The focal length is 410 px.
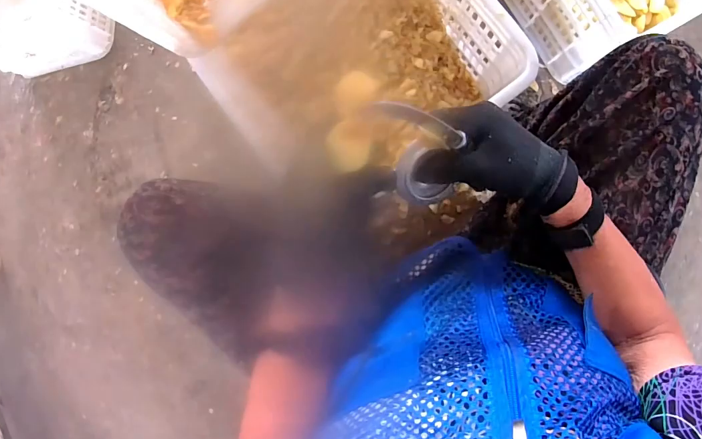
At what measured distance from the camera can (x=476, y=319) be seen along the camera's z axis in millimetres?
340

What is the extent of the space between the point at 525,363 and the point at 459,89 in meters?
0.50

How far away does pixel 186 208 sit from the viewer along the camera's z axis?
37.8cm

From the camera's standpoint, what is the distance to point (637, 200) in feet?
1.06

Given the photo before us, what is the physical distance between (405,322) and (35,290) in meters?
1.00

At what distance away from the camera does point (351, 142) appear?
299 millimetres

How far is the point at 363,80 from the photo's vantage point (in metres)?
0.29

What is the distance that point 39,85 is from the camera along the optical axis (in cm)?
79.0

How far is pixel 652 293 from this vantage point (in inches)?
11.13

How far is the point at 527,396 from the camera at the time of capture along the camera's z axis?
0.23 meters

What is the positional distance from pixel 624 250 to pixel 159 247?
0.42 metres

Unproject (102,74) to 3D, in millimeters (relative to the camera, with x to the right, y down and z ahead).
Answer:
(-568, -340, 785)

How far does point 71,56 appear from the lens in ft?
2.40

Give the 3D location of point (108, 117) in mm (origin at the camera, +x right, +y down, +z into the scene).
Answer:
(-533, -229, 780)

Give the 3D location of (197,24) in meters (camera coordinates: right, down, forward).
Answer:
(-0.184, -0.243, 0.445)

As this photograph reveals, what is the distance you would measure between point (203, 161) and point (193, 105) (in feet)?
0.38

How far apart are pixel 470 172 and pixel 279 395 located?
25.1 centimetres
